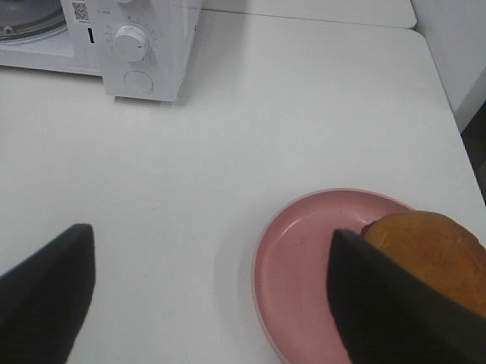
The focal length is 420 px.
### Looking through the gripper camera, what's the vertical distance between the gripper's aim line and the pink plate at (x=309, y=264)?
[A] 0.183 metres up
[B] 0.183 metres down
B

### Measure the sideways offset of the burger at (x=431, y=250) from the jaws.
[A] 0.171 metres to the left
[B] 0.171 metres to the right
B

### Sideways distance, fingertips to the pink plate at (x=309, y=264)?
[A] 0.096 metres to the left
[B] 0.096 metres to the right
B

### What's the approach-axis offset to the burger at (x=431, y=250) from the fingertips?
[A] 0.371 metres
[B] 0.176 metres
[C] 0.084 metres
B

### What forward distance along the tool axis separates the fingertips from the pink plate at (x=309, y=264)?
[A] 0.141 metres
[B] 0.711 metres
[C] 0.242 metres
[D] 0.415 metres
C

